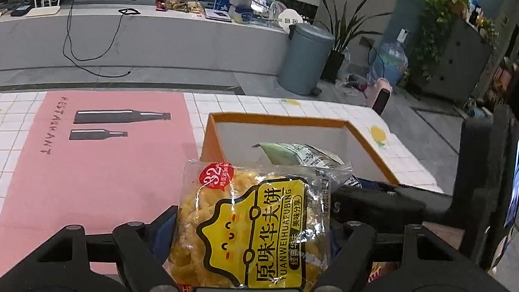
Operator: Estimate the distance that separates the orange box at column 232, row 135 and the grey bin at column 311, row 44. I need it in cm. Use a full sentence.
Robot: As the crow flies, the orange box at column 232, row 135 to the grey bin at column 311, row 44 is 127.7 cm.
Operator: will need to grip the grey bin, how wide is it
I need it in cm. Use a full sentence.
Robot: The real width of the grey bin is roughly 23.0 cm.
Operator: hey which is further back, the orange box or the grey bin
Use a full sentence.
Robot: When the orange box and the grey bin are compared by camera distance, the farther is the grey bin.
